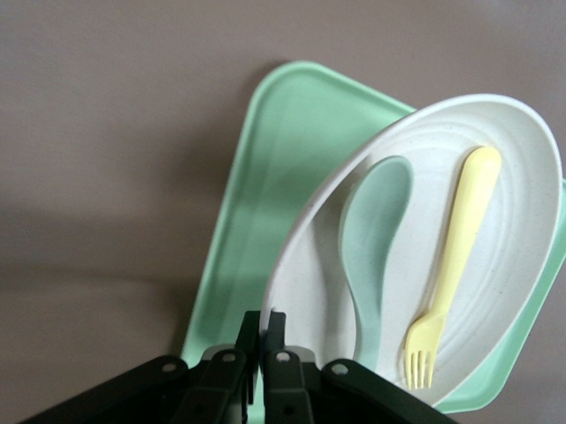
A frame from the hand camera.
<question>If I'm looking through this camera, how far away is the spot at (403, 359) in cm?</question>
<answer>20.8 centimeters</answer>
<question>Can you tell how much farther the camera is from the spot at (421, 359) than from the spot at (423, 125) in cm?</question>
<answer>5.3 centimeters</answer>
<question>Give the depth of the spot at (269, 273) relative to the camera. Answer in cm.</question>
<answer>22.7 centimeters</answer>
